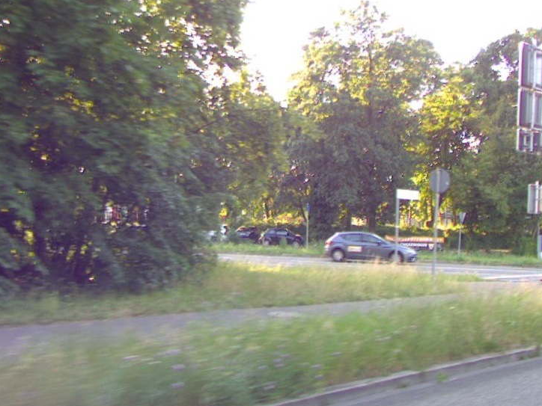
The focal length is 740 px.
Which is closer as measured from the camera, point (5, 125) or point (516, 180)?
point (5, 125)

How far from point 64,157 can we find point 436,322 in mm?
8058

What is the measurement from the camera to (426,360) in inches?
343

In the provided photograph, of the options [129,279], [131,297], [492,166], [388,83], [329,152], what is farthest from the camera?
[492,166]

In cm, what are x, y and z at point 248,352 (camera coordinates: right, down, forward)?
(-21, 133, 688)

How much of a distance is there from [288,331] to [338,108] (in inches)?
1764

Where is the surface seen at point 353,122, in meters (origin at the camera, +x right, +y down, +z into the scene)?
(5.19, -5.04, 51.42)

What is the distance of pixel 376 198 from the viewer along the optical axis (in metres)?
55.4

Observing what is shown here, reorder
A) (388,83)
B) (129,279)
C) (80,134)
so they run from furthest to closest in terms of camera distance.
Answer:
(388,83) > (129,279) > (80,134)

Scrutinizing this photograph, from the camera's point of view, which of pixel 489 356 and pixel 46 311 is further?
pixel 46 311

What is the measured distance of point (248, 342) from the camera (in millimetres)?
6848

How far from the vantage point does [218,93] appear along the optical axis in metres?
22.8

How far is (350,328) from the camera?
8.94 metres

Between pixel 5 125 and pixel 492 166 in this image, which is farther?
pixel 492 166

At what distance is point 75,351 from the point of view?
21.1 ft

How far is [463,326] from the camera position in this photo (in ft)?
32.7

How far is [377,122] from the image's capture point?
55031mm

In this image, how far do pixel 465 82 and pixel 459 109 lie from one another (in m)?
2.52

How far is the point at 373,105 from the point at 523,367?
48.7 m

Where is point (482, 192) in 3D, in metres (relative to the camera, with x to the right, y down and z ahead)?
(14.10, -0.59, 55.22)

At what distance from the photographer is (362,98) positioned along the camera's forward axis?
56278 millimetres

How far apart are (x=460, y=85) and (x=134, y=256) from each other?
65.4m

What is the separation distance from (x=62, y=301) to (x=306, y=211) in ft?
187
